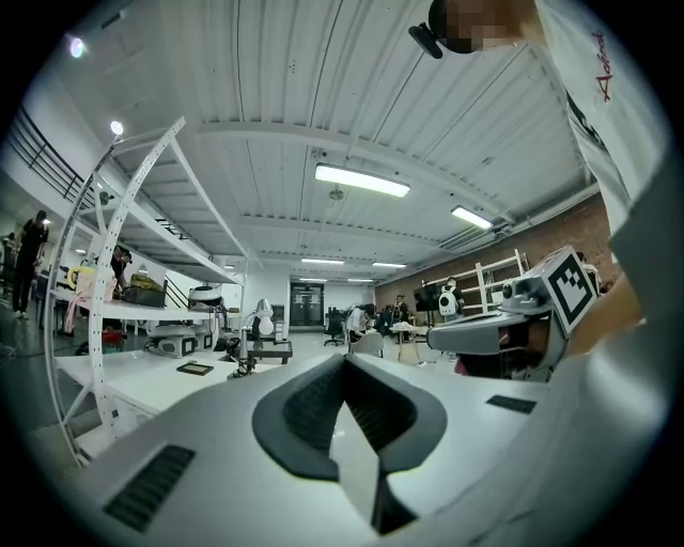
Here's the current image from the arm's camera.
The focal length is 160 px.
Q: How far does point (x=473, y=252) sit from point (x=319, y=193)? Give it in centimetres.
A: 435.6cm.
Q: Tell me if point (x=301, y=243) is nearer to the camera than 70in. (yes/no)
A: No.
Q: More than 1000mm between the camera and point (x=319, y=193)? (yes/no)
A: Yes.
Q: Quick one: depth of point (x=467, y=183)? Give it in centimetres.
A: 195.4cm.
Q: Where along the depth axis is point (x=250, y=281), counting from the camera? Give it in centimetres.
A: 525.7cm.
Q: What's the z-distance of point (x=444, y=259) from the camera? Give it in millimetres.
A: 4496mm.
